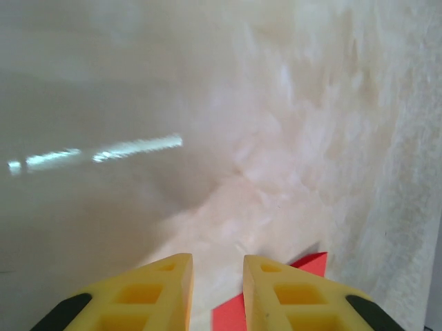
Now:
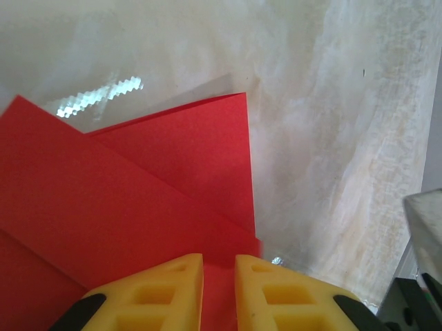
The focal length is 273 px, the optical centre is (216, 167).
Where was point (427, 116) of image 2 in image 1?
[432, 248]
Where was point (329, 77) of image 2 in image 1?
[366, 244]
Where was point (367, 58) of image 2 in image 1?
[389, 226]
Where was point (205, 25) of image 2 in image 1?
[322, 240]
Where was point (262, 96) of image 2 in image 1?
[335, 263]
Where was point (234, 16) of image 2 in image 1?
[332, 232]
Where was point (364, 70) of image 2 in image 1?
[386, 233]
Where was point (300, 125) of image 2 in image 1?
[348, 273]
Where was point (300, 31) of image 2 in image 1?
[356, 227]
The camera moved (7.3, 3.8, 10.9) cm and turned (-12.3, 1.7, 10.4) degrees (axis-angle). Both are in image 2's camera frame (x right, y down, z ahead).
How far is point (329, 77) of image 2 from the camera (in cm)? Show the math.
Match in image 1: (366, 244)
Lens distortion: small
Corrected for the turn = (366, 244) rotated by (12.3, -1.7, -10.4) degrees = (358, 157)
Shift in y = 157 - 77 = 80 px
Pixels from centre = 157 - 167 = -10 px
Depth = (focal length * move down - pixels from centre * move ahead) / shift = (273 * 3.8 - (-10) * 10.9) / 80 = (1037.4 - (-109)) / 80 = 1146.4 / 80 = 14.3 cm
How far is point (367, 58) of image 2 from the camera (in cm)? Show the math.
Match in image 1: (389, 226)
Lens distortion: small
Corrected for the turn = (389, 226) rotated by (12.3, -1.7, -10.4) degrees = (378, 136)
Shift in y = 136 - 58 = 78 px
Pixels from centre = 136 - 167 = -31 px
Depth = (focal length * move down - pixels from centre * move ahead) / shift = (273 * 3.8 - (-31) * 10.9) / 78 = (1037.4 - (-337.9)) / 78 = 1375.3 / 78 = 17.6 cm
